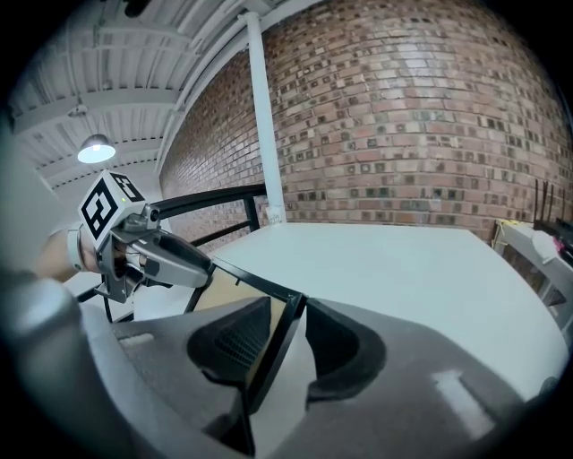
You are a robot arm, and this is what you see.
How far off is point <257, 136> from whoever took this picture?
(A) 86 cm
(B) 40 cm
(A)
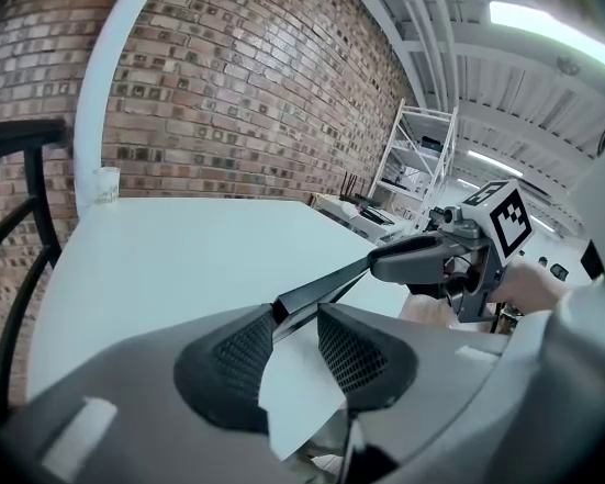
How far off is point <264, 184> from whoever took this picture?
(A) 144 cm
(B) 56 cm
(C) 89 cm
(C)
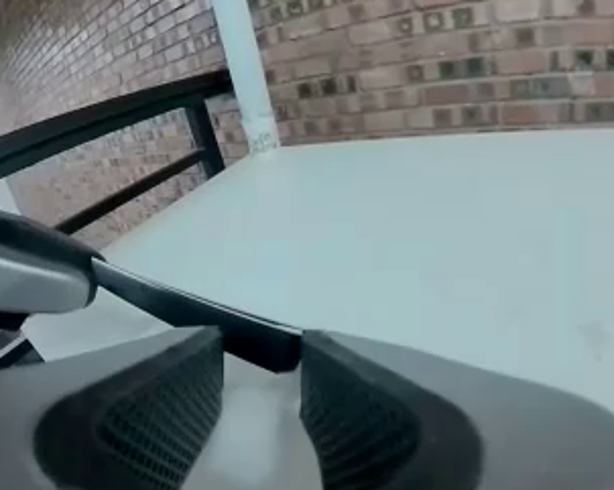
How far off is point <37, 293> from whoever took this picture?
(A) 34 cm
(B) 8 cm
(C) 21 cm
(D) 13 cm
(D)
